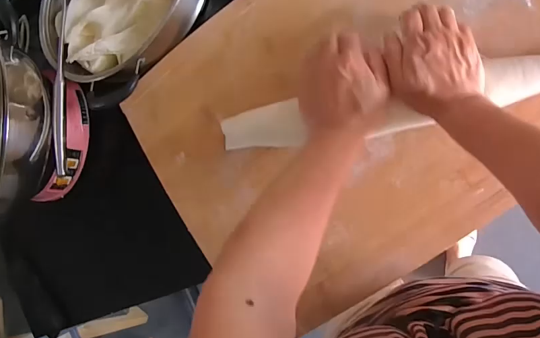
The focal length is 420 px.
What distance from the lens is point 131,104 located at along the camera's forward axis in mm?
554

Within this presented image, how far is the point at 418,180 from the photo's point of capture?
1.448 ft

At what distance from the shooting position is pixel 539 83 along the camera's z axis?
0.361 m

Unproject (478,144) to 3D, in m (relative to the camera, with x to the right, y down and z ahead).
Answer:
(0.176, -0.024, 0.324)

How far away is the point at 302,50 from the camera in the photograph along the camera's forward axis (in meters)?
0.470

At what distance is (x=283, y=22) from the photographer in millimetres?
480

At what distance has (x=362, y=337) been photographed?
10.76 inches

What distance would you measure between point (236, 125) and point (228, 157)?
5.6cm

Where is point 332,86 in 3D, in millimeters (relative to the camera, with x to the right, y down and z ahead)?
(58, -79, 392)

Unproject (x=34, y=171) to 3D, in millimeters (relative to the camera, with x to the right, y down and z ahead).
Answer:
(-316, -4, 490)

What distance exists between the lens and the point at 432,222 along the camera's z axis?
0.436 meters

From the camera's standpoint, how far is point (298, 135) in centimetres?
43.2

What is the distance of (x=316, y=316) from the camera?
0.482 meters
